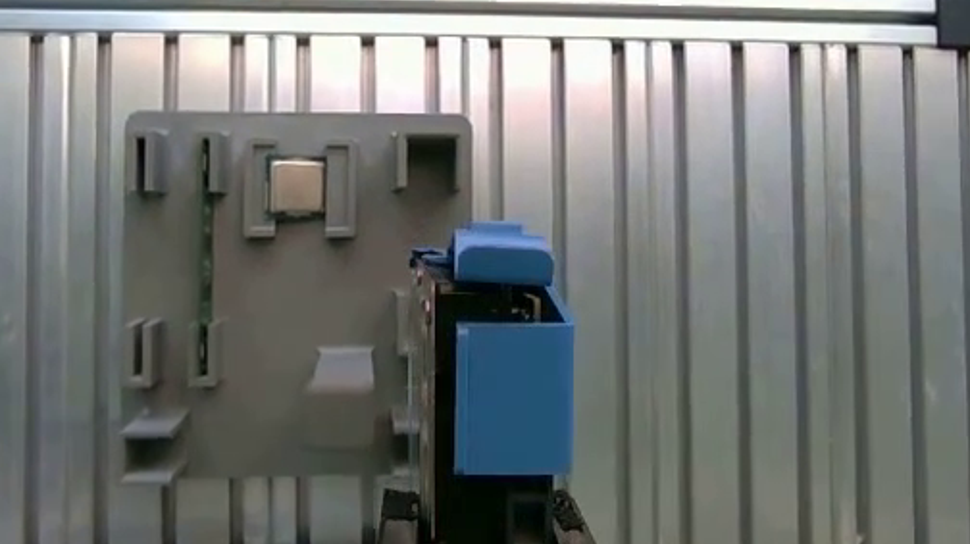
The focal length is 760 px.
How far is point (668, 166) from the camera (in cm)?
48.2
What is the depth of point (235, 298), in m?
0.448
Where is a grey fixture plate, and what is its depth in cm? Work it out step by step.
Pixel: (193, 412)
Opposite edges: (293, 473), (296, 113)
Apparent size = sqrt((296 - 293)**2 + (473 - 113)**2) = 360 px
Physical size ~ 21.3 cm
Distance from the camera = focal length * physical size / apparent size = 760 * 21.3 / 360 = 45.0 cm
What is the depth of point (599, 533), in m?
0.467
